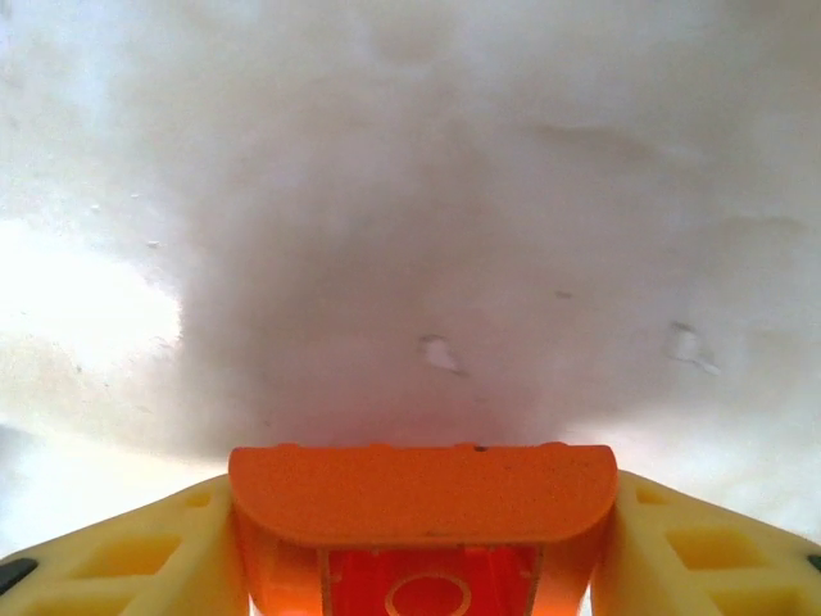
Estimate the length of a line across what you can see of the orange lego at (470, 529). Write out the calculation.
True size ≈ 5.3 cm
Edge pixels: (239, 529), (604, 529)
Size in pixels = 604 − 239 = 365 px
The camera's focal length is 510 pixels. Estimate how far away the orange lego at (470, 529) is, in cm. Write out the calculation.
Depth = focal length × true size ÷ size in pixels = 510 × 5.3 ÷ 365 = 7.4 cm
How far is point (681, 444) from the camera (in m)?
0.116
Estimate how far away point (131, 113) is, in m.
0.076
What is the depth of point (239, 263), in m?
0.087
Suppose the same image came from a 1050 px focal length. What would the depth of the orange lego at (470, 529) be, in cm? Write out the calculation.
Depth = focal length × true size ÷ size in pixels = 1050 × 5.3 ÷ 365 = 15.2 cm
